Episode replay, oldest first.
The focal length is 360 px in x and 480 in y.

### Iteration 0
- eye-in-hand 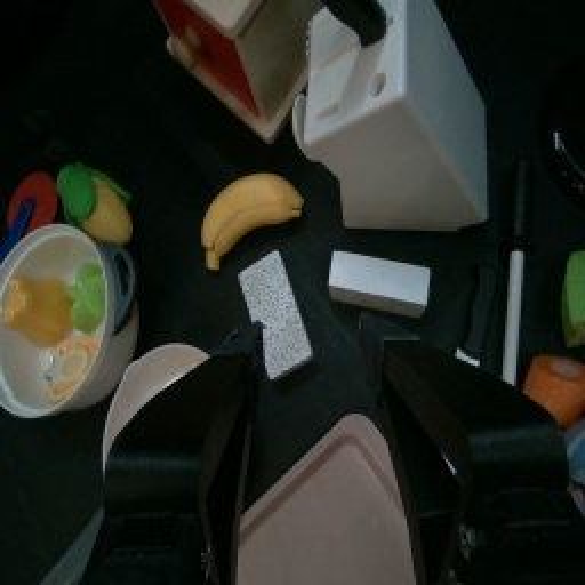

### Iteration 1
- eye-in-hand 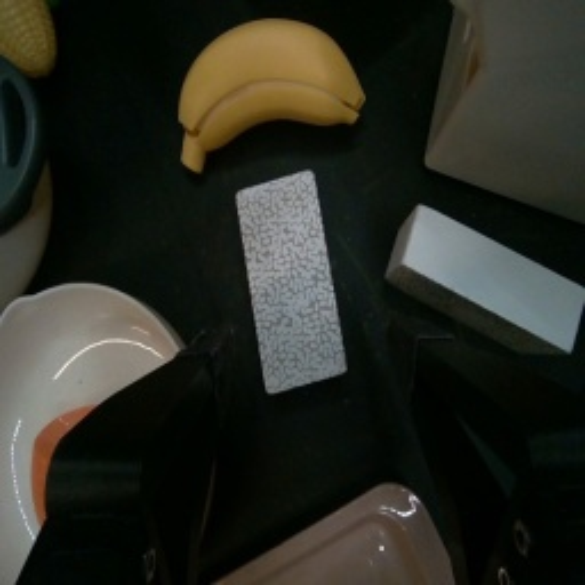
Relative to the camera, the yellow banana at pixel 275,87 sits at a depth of 6.6 in.
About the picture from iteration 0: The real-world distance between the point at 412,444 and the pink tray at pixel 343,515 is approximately 6.8 in.
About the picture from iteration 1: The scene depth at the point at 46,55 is 7.5 in.
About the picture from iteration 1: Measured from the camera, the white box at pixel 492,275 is 5.6 in away.
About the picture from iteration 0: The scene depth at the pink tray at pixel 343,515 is 10.3 in.
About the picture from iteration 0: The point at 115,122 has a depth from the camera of 15.7 in.
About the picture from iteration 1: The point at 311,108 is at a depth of 6.7 in.
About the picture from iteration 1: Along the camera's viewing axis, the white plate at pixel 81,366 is 7.1 in out.
